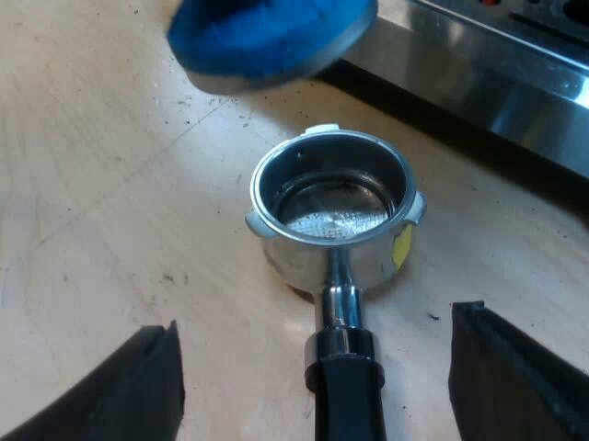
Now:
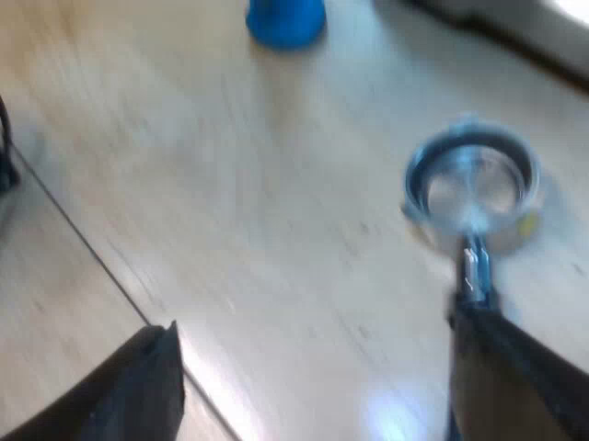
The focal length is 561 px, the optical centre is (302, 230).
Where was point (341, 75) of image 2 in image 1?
[165, 117]
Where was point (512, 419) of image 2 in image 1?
on the gripper
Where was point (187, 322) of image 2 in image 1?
out of view
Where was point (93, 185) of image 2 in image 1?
out of view
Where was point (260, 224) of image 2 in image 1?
[34, 281]
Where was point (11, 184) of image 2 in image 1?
out of view
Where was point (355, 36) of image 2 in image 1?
[184, 82]
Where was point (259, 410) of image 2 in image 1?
out of view
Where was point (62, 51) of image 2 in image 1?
out of view
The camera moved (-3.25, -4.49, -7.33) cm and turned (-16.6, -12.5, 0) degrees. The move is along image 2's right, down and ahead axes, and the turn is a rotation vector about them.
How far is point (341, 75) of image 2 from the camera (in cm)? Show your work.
Same point in image 1: (165, 117)
Lens distortion: small
With the camera's turn undone = (165, 117) rotated by (16.6, 12.5, 0) degrees = (283, -62)
Parallax in y = -62 - 75 = -137 px
Pixels from centre = -62 - 230 = -292 px
Depth = (focal length × move down - pixels from centre × move ahead) / parallax = (561 × (-4.49) - (-292) × (-7.33)) / (-137) = (-2518.89 - 2140.36) / (-137) = -4659.25 / (-137) = 34.0 cm
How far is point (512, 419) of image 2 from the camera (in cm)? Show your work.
Same point in image 1: it moves with the camera, so can't triangulate
Depth by eye ≈ 8.9 cm
